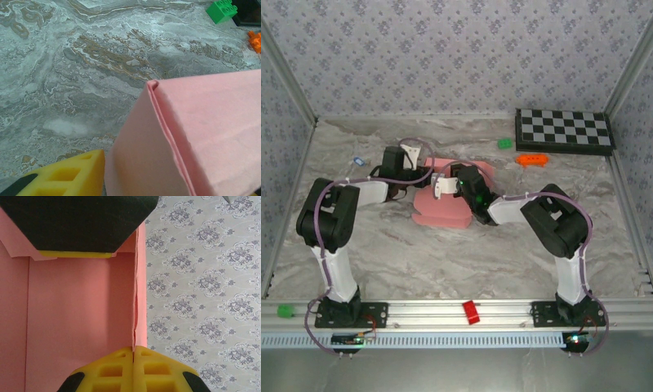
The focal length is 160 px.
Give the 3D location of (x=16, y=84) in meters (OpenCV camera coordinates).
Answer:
(-0.093, -0.012, 0.127)

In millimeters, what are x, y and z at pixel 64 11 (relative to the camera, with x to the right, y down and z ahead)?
(-73, -93, 170)

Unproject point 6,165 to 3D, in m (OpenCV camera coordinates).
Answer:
(-0.085, 0.045, 0.107)

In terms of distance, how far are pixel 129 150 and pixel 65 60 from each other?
112mm

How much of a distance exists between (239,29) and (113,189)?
1.167 ft

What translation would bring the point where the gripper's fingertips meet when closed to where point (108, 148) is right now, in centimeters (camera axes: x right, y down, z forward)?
(-2.2, 0.8, 4.2)

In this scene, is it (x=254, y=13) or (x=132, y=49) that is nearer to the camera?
(x=132, y=49)

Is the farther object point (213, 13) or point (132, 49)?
point (213, 13)

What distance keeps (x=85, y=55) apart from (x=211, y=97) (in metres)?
0.129

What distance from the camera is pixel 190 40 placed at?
0.235 meters

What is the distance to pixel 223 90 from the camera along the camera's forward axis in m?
0.076

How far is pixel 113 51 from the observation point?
0.575 feet

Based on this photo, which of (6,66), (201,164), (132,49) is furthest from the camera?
(132,49)

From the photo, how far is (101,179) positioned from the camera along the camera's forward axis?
8.5 cm

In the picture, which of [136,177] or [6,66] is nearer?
[136,177]

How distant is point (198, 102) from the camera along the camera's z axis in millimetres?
66

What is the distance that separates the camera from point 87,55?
16.1 centimetres

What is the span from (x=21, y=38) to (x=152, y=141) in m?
0.152

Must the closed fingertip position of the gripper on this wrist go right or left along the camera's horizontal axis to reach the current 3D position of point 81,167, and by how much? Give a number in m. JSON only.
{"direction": "left", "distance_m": 0.024}

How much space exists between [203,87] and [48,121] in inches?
4.50

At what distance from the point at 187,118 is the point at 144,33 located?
0.558 feet

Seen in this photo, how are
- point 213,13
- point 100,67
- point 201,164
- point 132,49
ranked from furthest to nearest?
point 213,13 > point 132,49 > point 100,67 > point 201,164

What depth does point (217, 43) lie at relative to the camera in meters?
0.259

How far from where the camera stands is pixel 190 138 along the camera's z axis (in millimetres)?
55

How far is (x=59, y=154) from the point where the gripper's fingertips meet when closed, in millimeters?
63

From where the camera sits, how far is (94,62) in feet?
0.529

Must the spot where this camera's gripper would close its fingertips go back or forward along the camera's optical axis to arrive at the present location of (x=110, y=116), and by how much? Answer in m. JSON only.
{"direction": "forward", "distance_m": 0.054}
